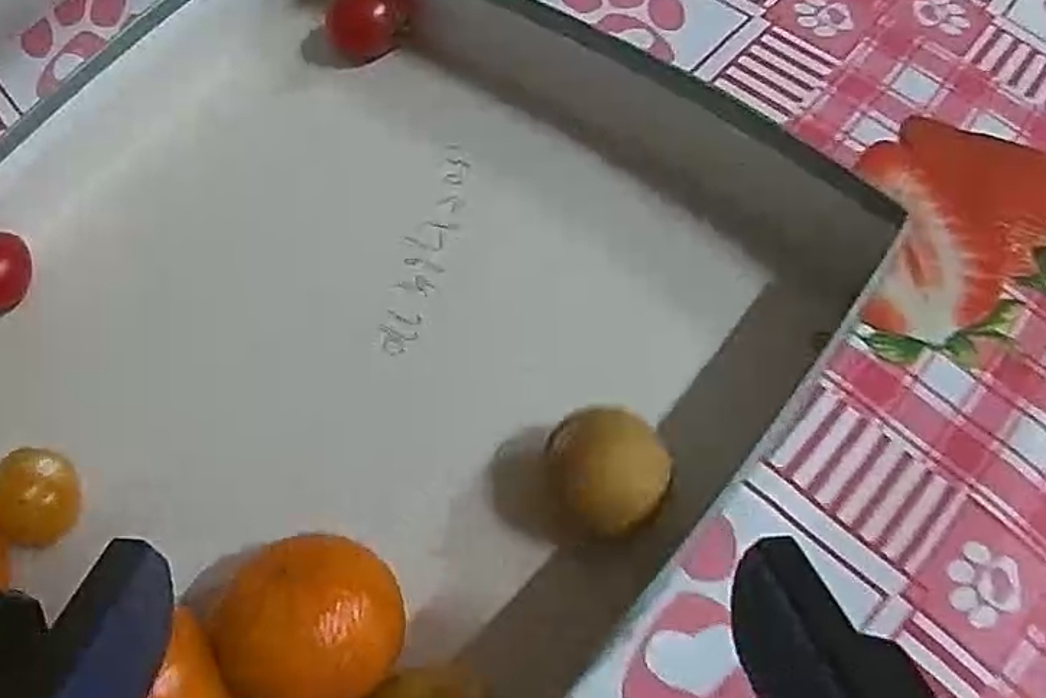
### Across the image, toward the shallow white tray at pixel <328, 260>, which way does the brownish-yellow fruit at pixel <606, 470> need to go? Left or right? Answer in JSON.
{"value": "left"}

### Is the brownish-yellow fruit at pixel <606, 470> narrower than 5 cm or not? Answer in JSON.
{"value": true}

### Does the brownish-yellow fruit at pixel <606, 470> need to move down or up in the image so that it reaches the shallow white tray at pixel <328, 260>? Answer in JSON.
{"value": "up"}

